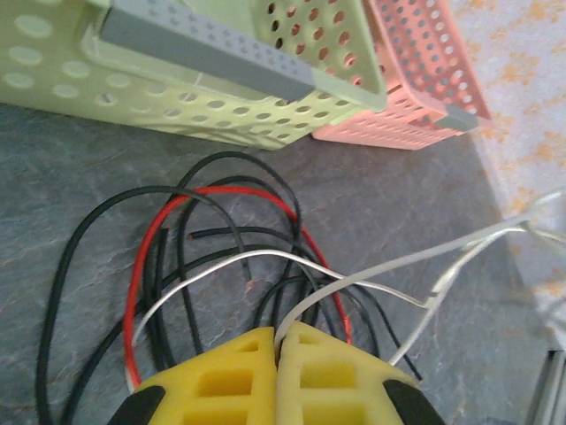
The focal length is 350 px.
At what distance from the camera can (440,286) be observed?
0.330 meters

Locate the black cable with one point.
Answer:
(233, 154)

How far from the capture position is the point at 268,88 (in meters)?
0.136

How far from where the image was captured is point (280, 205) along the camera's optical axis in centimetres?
21.5

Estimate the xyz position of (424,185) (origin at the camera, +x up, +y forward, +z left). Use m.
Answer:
(0.032, 0.394, -0.165)

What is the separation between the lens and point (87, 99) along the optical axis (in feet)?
0.463

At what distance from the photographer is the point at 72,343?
0.424ft

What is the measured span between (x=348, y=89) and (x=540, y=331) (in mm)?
570

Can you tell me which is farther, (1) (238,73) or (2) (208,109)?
(2) (208,109)

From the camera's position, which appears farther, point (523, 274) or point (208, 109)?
point (523, 274)

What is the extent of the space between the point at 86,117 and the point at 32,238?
5.8 centimetres

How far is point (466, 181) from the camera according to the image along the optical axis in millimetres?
503

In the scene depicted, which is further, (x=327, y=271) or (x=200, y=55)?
(x=327, y=271)

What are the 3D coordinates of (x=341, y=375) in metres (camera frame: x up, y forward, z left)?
(-0.033, 0.071, -0.013)

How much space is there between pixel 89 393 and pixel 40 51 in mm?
120

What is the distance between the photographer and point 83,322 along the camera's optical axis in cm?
13.4

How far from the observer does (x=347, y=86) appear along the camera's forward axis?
0.160 m

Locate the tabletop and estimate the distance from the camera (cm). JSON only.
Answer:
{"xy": [398, 186], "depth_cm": 35.0}

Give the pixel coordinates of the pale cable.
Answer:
(248,255)

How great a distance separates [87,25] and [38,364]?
10.8 centimetres
